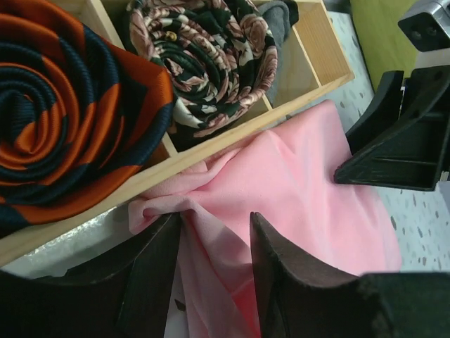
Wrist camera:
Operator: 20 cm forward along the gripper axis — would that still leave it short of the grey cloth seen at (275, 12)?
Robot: No
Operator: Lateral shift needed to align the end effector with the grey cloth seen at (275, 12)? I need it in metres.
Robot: 0.042 m to the right, more or less.
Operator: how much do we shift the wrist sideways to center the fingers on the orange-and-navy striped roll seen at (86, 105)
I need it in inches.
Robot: 1.6 in to the left or so.
